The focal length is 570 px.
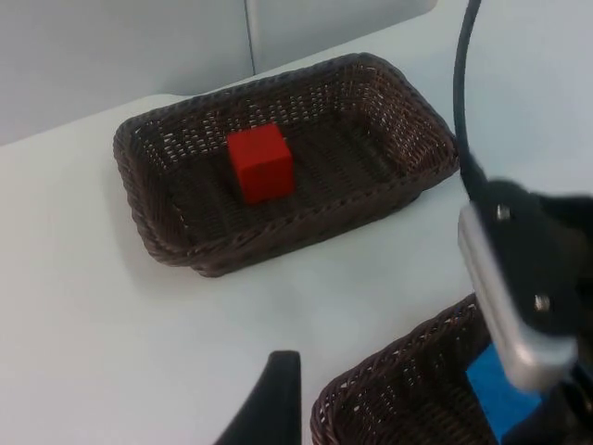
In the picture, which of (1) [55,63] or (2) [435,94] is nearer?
(1) [55,63]

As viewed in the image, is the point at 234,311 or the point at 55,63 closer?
the point at 234,311

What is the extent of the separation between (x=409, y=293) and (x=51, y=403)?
0.305 metres

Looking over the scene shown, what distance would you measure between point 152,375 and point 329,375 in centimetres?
14.3

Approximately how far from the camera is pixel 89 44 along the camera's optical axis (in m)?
0.604

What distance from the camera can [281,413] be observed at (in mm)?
86

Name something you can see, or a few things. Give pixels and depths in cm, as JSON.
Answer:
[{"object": "red cube", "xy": [260, 163], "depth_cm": 50.8}]

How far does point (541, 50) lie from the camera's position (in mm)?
708

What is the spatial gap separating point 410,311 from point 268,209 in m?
0.163

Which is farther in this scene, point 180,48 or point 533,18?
point 533,18

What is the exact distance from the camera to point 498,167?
1.931ft

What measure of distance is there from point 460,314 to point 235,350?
183 millimetres

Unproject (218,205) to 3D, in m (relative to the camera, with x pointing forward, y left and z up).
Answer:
(0.549, 0.080, 0.027)

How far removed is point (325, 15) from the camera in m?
0.725

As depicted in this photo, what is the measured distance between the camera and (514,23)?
0.746 m

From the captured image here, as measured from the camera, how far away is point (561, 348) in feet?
0.663

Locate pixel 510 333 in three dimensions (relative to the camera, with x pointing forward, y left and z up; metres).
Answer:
(0.208, -0.076, -0.036)

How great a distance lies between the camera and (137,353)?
1.551ft
